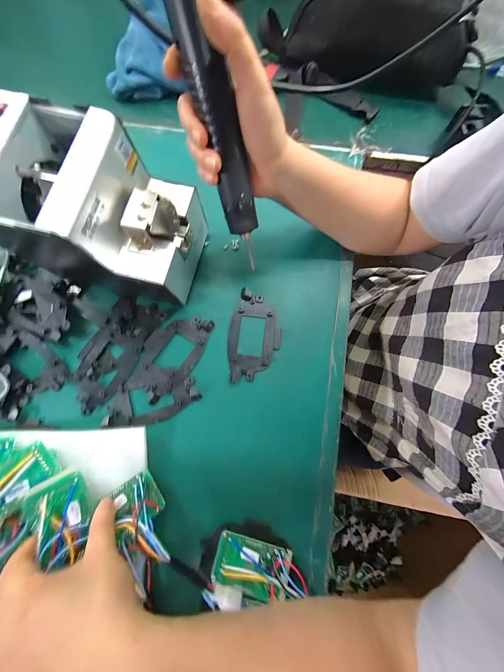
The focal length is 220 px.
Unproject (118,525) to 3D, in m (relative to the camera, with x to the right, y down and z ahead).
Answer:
(-0.139, 0.198, 0.231)

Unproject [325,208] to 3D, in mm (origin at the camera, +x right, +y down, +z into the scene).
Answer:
(86, -150, 260)

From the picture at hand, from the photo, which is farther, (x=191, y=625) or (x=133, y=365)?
(x=133, y=365)

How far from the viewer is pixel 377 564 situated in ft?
2.71

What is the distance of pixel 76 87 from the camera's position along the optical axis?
426mm

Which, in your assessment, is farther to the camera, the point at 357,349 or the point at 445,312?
the point at 357,349

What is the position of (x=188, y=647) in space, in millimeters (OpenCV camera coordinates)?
(-46, 223, 159)

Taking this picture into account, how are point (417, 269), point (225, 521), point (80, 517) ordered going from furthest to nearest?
point (417, 269), point (225, 521), point (80, 517)

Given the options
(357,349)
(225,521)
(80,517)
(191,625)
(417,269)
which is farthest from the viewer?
(417,269)

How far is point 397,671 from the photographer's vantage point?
16.1 centimetres

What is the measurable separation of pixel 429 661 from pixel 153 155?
637mm

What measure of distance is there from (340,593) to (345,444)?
77.4 cm

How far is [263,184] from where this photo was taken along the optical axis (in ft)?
0.75

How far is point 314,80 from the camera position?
37.1 cm

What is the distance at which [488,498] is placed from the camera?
179mm

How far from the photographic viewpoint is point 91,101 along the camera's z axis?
42.3 centimetres

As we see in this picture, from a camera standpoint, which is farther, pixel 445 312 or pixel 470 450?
pixel 445 312

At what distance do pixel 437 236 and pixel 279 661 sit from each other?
16.49 inches

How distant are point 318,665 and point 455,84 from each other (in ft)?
2.40

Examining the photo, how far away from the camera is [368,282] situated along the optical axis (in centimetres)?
47.9

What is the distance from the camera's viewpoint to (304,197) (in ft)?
0.81

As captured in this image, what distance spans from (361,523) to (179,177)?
1243mm

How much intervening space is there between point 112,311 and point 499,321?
424 mm
